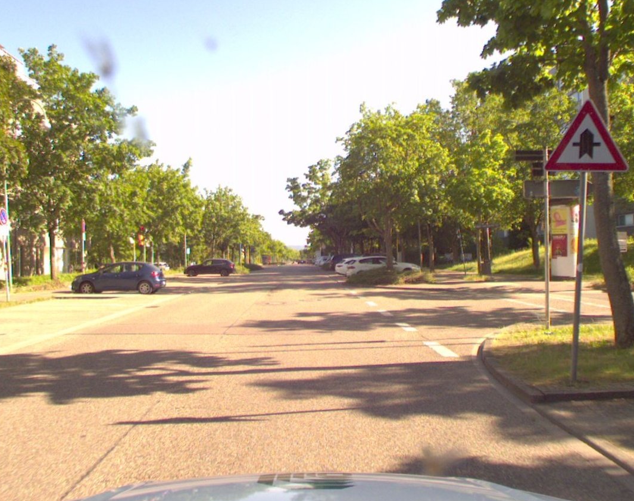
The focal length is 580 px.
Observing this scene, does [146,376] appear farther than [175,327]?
No

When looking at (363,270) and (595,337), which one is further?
(363,270)

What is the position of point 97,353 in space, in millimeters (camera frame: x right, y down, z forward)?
(-3622, 1674, 9403)

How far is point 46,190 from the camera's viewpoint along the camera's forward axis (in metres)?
29.5

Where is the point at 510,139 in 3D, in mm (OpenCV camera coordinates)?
(11889, -6747, 36097)

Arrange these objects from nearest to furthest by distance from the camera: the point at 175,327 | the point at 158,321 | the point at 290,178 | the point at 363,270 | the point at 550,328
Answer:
1. the point at 550,328
2. the point at 175,327
3. the point at 158,321
4. the point at 363,270
5. the point at 290,178

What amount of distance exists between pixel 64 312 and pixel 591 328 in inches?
548

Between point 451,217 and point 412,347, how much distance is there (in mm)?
38134

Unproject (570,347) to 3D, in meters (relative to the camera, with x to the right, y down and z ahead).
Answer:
(3.62, 1.37, 8.43)

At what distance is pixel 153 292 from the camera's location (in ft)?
85.0

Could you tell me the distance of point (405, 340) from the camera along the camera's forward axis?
401 inches

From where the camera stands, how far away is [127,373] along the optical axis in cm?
753

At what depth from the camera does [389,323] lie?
1293cm

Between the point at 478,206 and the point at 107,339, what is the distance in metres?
22.3

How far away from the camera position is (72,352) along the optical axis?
9.53 m

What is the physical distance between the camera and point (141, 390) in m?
6.56

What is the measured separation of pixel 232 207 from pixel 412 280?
5237 cm

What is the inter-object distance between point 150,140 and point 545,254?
90.7ft

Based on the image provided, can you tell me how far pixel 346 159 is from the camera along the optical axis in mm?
28633

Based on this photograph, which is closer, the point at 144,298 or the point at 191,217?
the point at 144,298

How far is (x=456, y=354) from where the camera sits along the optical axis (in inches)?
342

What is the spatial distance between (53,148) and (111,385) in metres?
24.2

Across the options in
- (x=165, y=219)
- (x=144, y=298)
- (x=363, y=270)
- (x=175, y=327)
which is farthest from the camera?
(x=165, y=219)
